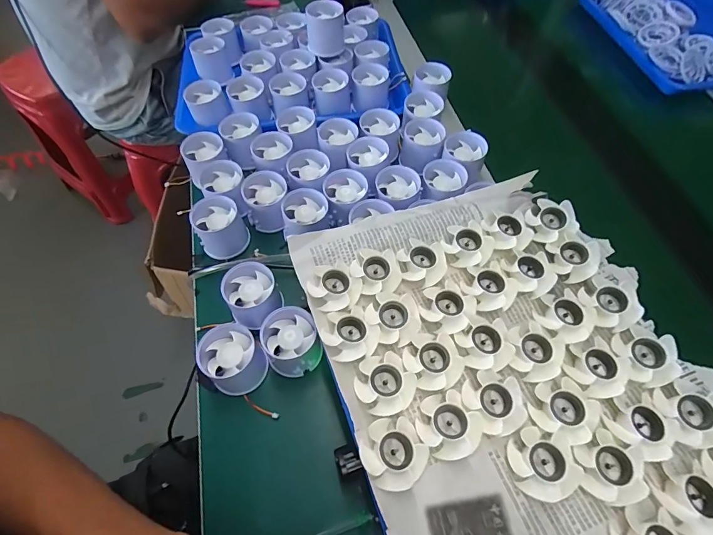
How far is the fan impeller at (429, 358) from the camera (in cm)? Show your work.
Edge pixels: (402, 361), (464, 361)
Real size ≈ 4.6 cm
Size in the image = 464 - 402 = 62 px
Focal length ≈ 390 px
Distance = focal length × real size / size in the image = 390 × 4.6 / 62 = 28.9 cm
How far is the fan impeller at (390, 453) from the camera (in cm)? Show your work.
Edge pixels: (400, 416), (400, 491)
Real size ≈ 5.1 cm
Size in the image = 491 - 416 = 75 px
Distance = focal length × real size / size in the image = 390 × 5.1 / 75 = 26.5 cm
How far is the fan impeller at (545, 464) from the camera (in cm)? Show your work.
Edge pixels: (511, 468), (583, 469)
Real size ≈ 4.8 cm
Size in the image = √((583 - 511)² + (469 - 468)²) = 72 px
Distance = focal length × real size / size in the image = 390 × 4.8 / 72 = 26.0 cm
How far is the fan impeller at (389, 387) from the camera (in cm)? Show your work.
Edge pixels: (388, 351), (388, 416)
Real size ≈ 4.8 cm
Size in the image = 416 - 351 = 65 px
Distance = focal length × real size / size in the image = 390 × 4.8 / 65 = 28.8 cm
